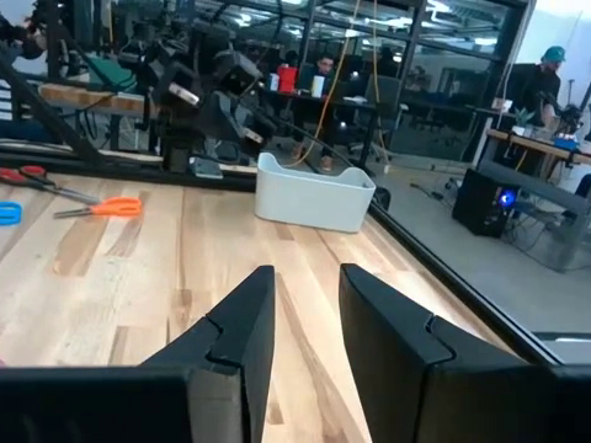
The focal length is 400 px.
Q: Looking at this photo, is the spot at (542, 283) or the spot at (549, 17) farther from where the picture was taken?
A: The more distant is the spot at (549, 17).
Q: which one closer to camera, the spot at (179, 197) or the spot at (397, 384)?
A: the spot at (397, 384)
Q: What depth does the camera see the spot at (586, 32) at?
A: Estimated at 3.80 m.
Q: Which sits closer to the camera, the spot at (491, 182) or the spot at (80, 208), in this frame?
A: The spot at (80, 208) is closer.
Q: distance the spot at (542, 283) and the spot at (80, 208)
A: Estimated: 3.09 m.
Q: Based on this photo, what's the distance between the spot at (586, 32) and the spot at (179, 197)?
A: Just about 4.60 m.
